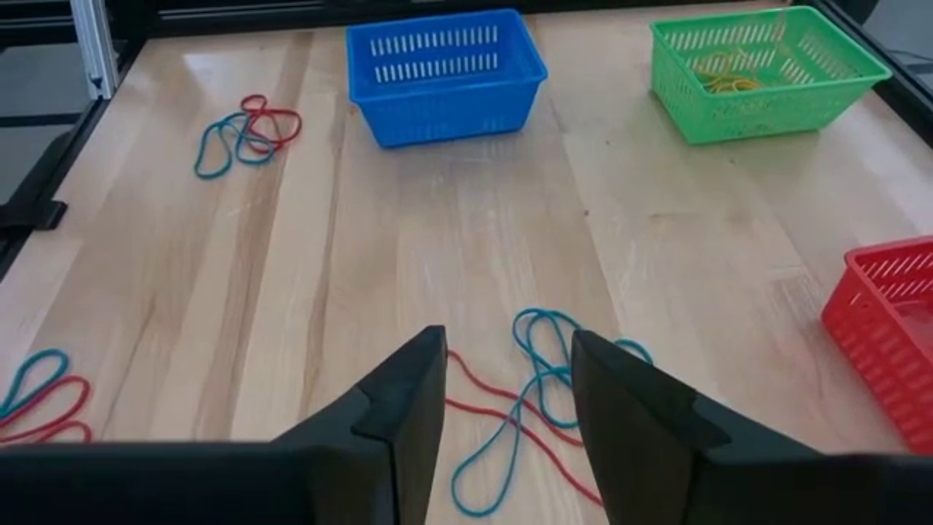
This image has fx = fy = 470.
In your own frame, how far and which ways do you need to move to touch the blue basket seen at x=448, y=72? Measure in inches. left: 1.2, up: 2.7, forward: 15.5
